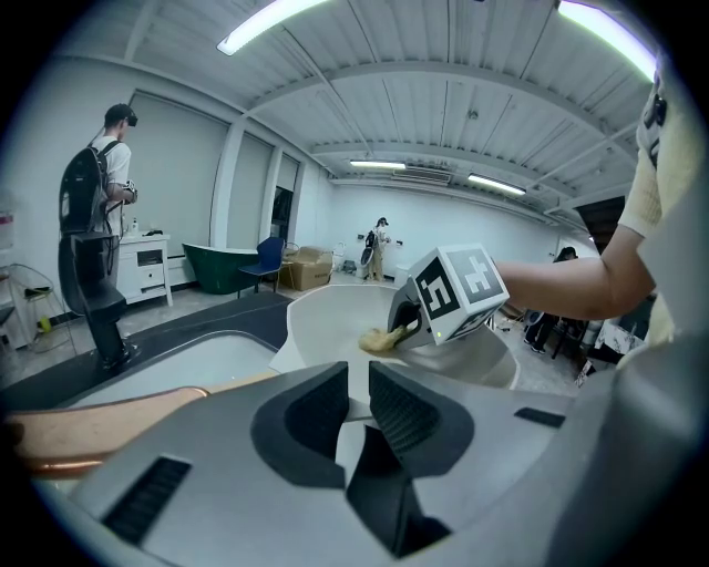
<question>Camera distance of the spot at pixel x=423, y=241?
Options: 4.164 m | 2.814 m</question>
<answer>4.164 m</answer>
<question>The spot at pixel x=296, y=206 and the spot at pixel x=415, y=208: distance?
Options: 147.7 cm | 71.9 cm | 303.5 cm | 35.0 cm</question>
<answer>303.5 cm</answer>
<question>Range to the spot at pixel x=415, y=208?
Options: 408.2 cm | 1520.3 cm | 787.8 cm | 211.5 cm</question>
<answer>408.2 cm</answer>
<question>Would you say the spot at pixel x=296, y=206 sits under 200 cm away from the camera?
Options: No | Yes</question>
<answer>No</answer>
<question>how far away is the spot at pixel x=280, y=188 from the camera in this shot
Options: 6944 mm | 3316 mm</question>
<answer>3316 mm</answer>
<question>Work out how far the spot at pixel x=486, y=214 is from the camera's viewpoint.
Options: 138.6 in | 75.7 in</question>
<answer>138.6 in</answer>
